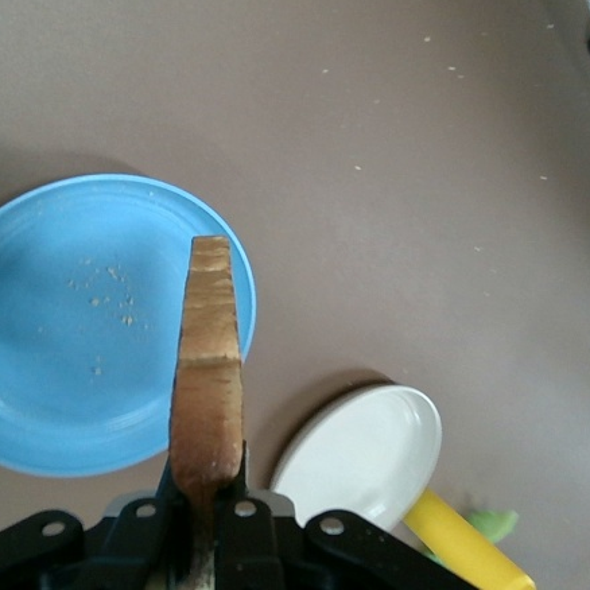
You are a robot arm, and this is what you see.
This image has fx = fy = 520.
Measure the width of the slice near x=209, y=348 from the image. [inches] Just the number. 0.7
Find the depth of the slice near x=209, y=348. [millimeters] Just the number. 148
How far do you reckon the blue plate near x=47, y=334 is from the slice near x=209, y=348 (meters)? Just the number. 0.194
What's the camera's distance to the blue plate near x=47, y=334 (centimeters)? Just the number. 31.0
